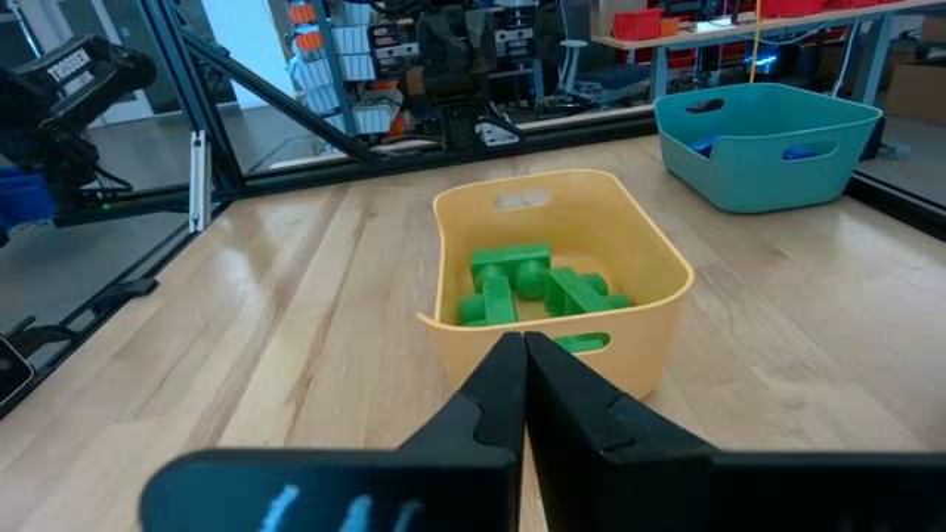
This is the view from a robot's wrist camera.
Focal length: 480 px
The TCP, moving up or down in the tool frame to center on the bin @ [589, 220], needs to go 4.2 cm down.
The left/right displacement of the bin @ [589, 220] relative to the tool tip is 8.0 cm to the right.
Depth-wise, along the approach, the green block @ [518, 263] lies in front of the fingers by 24.3 cm.
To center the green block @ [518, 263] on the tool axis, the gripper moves 2.1 cm to the right and 6.7 cm down.
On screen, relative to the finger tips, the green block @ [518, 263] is higher.
